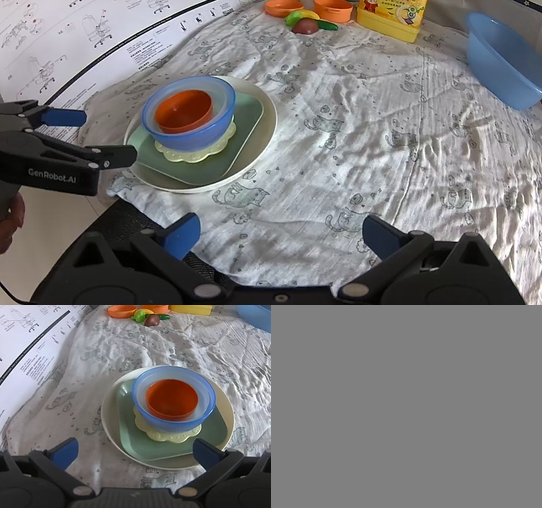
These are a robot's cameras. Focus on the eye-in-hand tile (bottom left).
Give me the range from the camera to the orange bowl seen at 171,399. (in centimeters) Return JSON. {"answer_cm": 23.5}
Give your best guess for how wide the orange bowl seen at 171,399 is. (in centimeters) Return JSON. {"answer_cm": 6.7}
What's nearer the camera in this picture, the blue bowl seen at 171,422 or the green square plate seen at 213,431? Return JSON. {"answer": "blue bowl"}
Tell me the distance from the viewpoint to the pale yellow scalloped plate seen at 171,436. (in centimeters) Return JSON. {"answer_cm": 21.5}
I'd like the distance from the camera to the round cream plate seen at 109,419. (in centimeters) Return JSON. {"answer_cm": 24.1}
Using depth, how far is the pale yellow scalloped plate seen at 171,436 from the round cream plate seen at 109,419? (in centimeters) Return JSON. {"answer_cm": 8.7}
